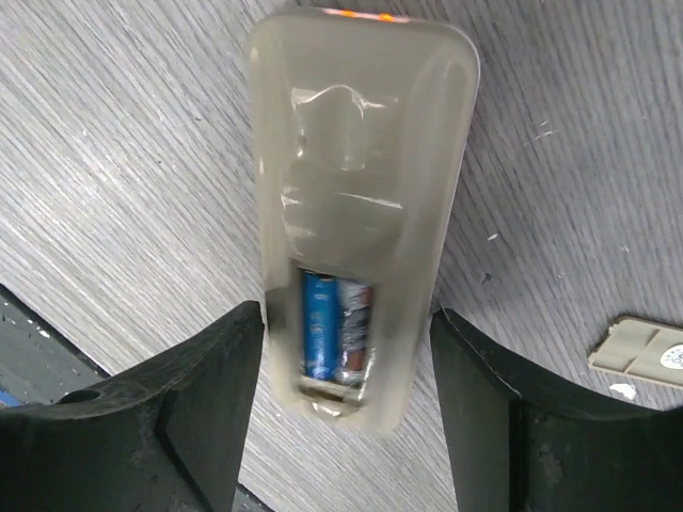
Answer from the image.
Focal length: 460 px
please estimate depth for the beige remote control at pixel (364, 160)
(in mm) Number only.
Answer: 101
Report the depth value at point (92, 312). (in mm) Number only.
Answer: 180
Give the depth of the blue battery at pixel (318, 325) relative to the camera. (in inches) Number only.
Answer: 5.2
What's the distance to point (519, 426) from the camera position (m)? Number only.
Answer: 0.067
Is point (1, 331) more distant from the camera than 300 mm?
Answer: no
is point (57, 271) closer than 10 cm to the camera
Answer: no
